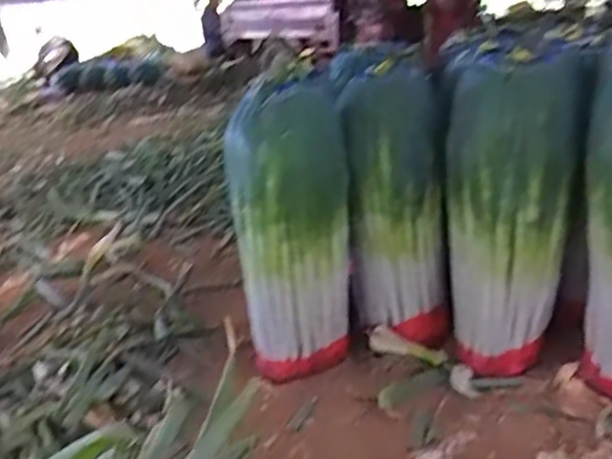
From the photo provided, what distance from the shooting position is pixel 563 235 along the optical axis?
5.116ft

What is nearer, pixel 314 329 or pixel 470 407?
pixel 470 407

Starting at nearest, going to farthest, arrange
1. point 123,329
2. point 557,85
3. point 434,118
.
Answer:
point 557,85, point 434,118, point 123,329

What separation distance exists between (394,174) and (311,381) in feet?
1.722

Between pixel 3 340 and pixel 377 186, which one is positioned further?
pixel 3 340

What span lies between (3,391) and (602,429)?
1352 mm

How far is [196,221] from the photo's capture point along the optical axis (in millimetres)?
2712

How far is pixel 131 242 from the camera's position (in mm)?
2643

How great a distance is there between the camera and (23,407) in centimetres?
152.0

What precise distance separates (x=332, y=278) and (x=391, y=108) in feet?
1.463

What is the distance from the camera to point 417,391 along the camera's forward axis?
4.862 ft

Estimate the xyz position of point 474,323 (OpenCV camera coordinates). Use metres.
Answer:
(0.384, 0.213, 1.527)

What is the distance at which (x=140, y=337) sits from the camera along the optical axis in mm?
1817

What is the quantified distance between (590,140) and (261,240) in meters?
0.775

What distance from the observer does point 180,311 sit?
79.03 inches

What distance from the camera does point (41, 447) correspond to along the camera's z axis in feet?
4.592

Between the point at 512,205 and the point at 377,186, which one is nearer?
the point at 512,205

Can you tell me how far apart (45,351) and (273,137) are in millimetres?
885

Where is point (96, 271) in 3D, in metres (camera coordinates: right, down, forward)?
(-0.733, 0.146, 2.303)

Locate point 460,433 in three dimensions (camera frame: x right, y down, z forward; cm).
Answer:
(31.7, 42.0, 138.1)

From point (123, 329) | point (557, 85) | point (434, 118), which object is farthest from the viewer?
point (123, 329)

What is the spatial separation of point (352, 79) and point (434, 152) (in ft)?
0.916

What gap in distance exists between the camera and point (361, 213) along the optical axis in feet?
5.261
